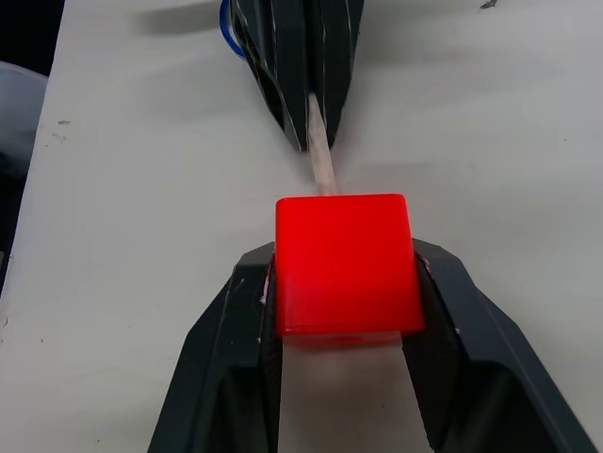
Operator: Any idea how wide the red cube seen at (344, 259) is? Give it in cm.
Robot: My estimate is 2.8 centimetres.
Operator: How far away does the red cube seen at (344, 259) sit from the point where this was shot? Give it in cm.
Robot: 7.5 centimetres, roughly.
